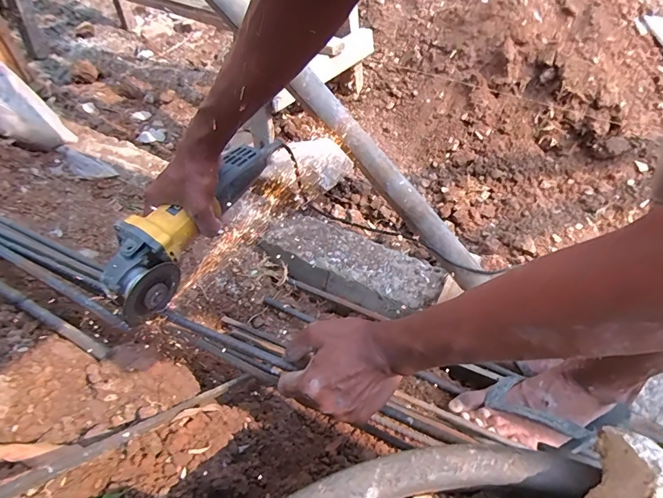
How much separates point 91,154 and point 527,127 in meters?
1.318

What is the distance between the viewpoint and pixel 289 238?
1012 millimetres

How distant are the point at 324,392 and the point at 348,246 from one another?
637mm

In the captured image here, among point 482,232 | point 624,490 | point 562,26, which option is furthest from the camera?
point 562,26

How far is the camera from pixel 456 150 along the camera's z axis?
1.191 metres

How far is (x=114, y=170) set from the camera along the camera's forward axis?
1.188 metres

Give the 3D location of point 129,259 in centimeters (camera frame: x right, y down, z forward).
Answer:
(-21.9, 1.1, 43.5)

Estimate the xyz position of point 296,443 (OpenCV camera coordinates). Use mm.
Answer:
(-46, 253, 524)

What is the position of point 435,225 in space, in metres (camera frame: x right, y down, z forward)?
(0.195, -0.045, 0.758)

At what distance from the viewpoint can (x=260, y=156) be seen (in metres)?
0.568

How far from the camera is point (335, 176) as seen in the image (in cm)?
104.8

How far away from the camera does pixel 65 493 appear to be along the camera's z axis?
332mm

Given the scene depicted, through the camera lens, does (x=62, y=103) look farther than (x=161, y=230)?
Yes

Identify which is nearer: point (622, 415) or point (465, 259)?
point (622, 415)

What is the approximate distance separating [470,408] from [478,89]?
3.186 feet

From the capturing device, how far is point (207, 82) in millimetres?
1562

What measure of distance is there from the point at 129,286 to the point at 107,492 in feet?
0.620

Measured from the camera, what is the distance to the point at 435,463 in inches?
10.68

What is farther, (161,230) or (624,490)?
(161,230)

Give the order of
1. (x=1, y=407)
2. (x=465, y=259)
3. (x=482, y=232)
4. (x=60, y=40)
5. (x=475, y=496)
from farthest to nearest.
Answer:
(x=60, y=40) → (x=482, y=232) → (x=465, y=259) → (x=1, y=407) → (x=475, y=496)

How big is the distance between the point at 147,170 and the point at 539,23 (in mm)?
1247

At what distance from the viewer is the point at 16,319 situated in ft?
1.436

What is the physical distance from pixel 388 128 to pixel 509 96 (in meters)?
0.363
